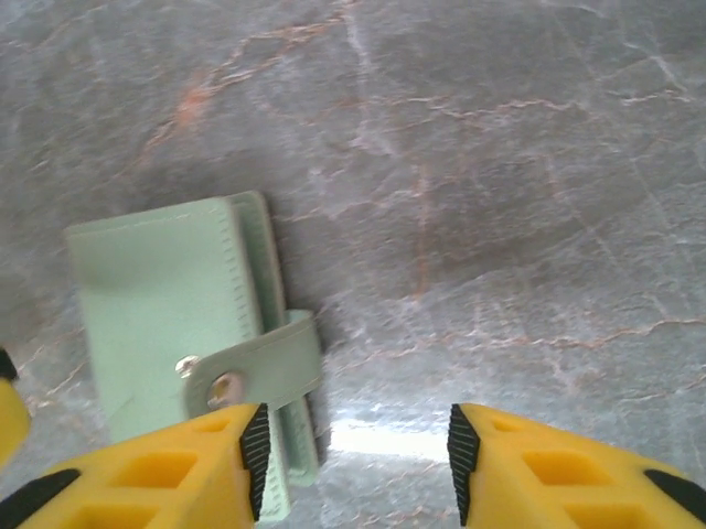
the card holder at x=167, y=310 axial distance ahead of gripper: 5.3cm
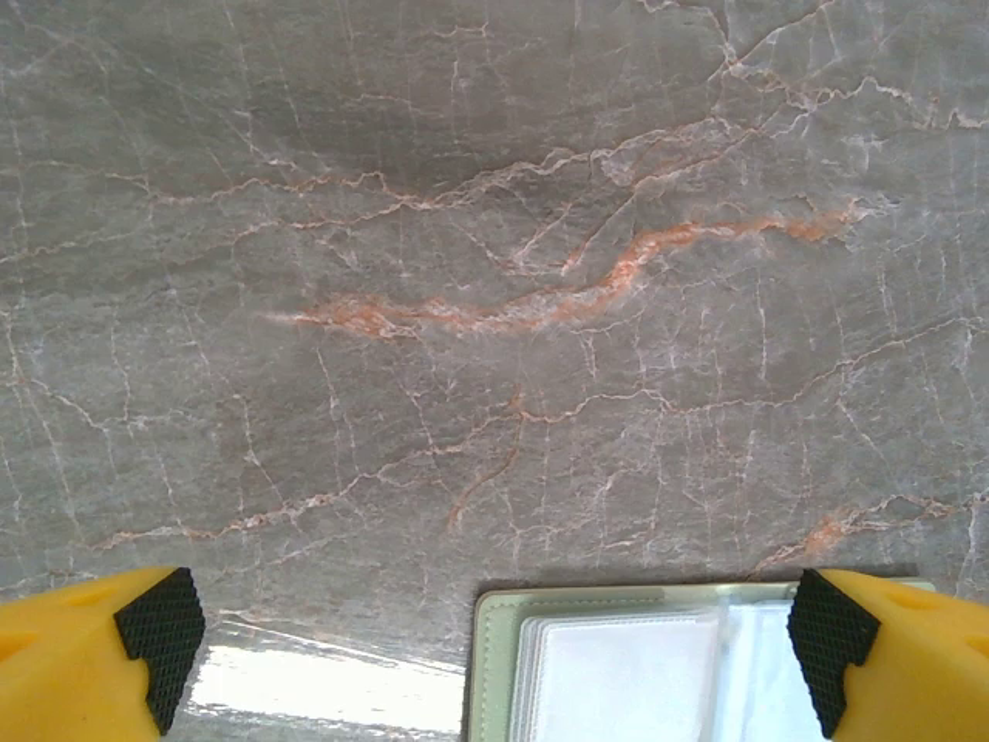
the holder at x=618, y=673 axial distance ahead of gripper: 5.1cm
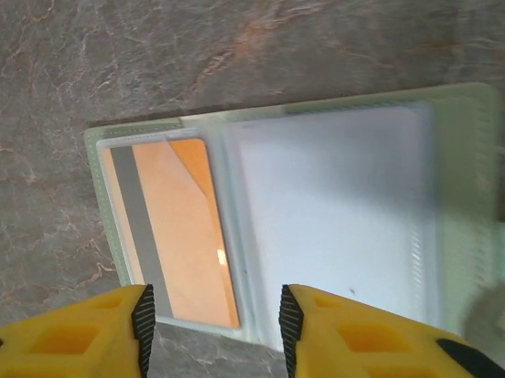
the pale grey-blue pocket at x=331, y=224 axial distance ahead of gripper: 3.3cm
